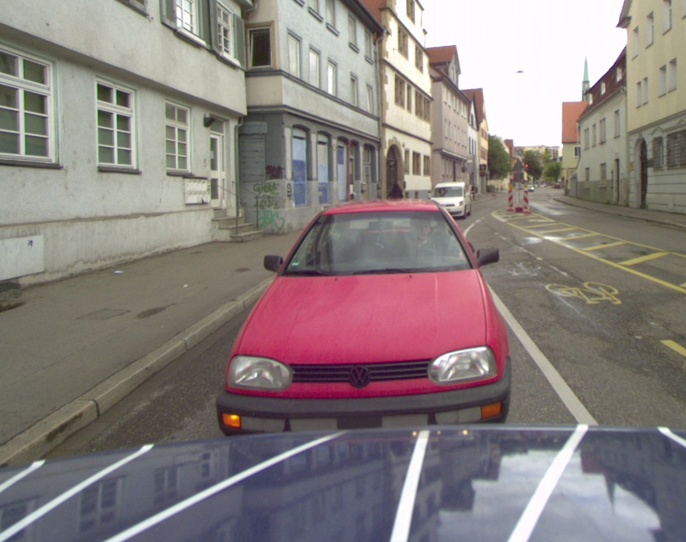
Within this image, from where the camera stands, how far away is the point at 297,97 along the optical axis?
1484 cm

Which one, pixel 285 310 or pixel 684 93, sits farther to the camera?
pixel 684 93

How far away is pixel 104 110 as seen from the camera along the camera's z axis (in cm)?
896

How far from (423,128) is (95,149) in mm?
24590

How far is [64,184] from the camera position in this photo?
26.8ft

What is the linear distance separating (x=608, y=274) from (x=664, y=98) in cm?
1680

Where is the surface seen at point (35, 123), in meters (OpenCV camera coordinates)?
(-4.51, -2.28, 7.68)

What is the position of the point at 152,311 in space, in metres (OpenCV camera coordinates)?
(-2.37, 0.46, 6.75)

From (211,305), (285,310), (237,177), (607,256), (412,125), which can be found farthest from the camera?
(412,125)

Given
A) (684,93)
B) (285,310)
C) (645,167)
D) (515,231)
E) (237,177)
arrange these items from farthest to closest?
(645,167)
(684,93)
(515,231)
(237,177)
(285,310)

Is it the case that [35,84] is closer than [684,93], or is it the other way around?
[35,84]

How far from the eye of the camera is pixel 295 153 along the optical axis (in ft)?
50.5

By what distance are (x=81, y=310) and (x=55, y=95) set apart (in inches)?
139

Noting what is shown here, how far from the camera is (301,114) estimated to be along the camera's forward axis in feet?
48.7

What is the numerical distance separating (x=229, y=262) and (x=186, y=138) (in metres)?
3.49

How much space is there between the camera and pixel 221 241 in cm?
1275

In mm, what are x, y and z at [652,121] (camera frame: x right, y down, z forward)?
(15458, -7264, 19992)

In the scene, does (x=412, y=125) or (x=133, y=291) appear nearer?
(x=133, y=291)

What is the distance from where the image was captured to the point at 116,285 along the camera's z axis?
8473mm

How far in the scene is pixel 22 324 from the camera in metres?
6.38

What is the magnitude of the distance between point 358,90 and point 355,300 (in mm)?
19042

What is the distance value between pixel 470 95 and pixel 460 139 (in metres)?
10.7

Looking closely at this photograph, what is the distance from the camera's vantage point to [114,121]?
9277 millimetres
